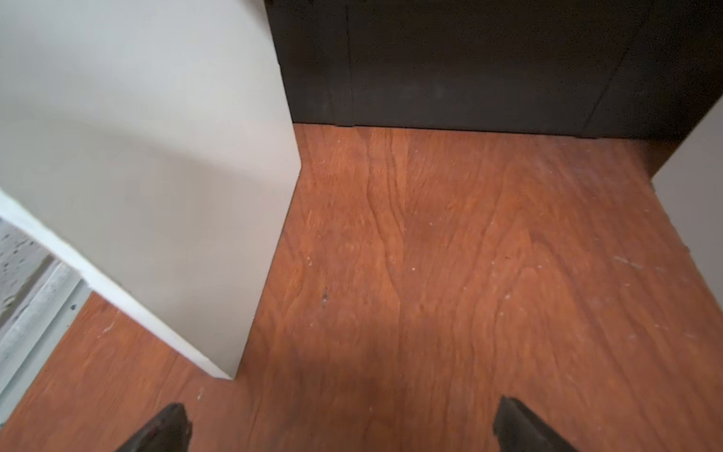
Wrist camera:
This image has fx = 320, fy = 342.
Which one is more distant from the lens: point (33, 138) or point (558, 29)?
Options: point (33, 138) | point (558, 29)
point (558, 29)
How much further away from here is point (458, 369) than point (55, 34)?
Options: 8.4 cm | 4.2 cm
8.4 cm
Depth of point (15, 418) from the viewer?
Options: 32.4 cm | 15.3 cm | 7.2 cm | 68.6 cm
15.3 cm
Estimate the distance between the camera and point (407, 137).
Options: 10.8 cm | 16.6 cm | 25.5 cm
25.5 cm
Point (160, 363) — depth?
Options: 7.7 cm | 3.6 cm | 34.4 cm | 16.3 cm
16.3 cm
